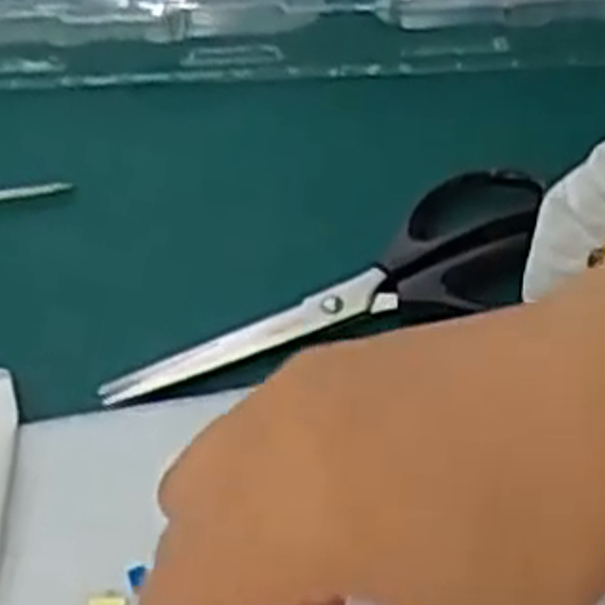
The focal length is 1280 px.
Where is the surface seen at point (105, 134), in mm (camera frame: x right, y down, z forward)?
(-76, -66, 502)

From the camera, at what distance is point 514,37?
500 millimetres

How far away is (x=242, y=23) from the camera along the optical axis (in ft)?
1.702

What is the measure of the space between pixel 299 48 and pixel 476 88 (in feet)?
0.237

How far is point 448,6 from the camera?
517mm

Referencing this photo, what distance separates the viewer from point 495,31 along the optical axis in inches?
19.86

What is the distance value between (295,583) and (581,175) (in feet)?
0.426

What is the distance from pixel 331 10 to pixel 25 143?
0.129 metres

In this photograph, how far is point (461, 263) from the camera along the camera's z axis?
1.400 ft

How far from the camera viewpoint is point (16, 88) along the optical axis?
1.731 feet

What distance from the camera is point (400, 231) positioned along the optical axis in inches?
17.45

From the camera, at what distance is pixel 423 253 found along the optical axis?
1.415ft

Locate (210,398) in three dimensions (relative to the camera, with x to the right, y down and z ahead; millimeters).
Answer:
(-28, 29, 400)

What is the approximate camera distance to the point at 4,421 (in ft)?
1.328

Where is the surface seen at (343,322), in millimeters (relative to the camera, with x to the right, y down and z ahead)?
(14, 6, 425)
